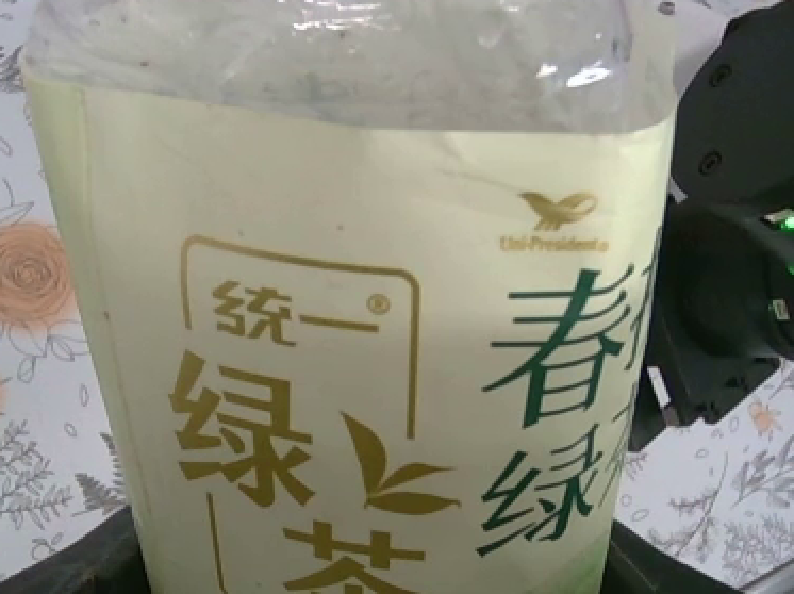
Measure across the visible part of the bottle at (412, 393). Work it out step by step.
Real size: about 5.3 cm
Endpoints: (105, 393), (633, 393)
Size in the image = 633 - 105 = 528 px
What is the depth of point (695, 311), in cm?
29.9
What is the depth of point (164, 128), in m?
0.065
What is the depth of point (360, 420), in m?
0.073
